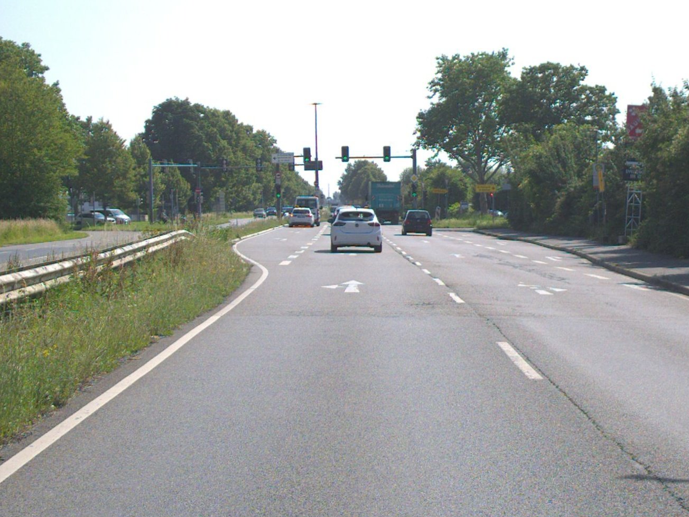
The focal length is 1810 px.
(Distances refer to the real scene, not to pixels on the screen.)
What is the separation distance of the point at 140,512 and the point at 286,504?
79 centimetres

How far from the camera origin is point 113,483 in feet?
33.3

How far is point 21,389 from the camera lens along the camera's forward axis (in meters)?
12.1

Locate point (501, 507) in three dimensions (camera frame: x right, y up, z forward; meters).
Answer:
(0.80, -1.26, 9.23)

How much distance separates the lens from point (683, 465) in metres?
10.9

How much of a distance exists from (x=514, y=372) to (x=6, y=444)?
6944 millimetres

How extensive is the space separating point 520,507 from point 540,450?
2.20 meters

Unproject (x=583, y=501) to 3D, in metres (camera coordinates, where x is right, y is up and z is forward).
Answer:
(1.26, -1.27, 9.54)

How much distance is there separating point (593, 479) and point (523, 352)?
8892 mm

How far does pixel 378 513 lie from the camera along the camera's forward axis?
359 inches

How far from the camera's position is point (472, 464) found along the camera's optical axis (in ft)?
35.8

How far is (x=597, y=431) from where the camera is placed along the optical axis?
1268 centimetres

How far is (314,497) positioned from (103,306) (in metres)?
11.7

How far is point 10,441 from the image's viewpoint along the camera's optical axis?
36.8 ft

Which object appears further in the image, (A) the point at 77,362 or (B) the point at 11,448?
(A) the point at 77,362

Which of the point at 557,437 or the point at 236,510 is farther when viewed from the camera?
the point at 557,437

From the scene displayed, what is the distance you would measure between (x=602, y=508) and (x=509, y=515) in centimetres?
51

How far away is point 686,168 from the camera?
180 feet

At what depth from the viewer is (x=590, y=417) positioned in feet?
43.9

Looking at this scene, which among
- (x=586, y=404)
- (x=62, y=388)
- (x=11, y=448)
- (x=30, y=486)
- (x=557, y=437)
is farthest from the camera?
(x=586, y=404)

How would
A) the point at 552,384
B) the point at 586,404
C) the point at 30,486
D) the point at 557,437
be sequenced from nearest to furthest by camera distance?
the point at 30,486 < the point at 557,437 < the point at 586,404 < the point at 552,384

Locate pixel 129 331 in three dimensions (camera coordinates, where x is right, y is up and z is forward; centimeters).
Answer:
(-236, -79, 1998)

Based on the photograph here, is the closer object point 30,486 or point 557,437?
point 30,486
